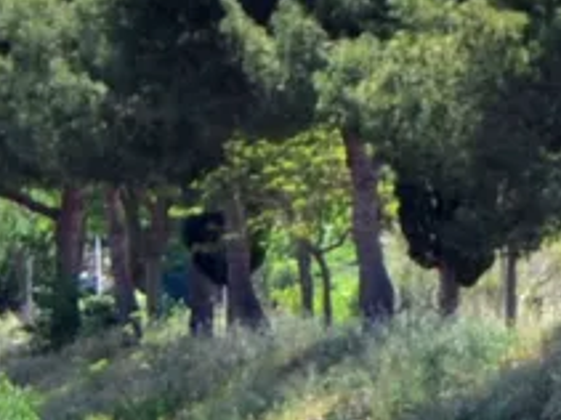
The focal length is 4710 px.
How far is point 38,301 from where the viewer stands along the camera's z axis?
59113 millimetres

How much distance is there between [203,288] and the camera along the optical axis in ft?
193

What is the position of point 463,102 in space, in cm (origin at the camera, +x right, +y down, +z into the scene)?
(159, -93, 4094)

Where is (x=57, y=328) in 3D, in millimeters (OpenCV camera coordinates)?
(-2609, 1398, 56206)

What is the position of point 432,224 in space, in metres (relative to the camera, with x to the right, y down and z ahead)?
(1.71, 0.16, 53.24)

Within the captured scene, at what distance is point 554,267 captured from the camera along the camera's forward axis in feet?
238

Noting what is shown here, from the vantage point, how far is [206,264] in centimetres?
6115

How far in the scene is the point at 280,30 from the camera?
46070mm

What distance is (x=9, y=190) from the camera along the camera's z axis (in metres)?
57.8

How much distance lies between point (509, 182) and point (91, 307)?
13387 millimetres

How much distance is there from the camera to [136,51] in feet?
162

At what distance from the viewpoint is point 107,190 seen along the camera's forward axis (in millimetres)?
58465

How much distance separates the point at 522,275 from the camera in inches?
2888
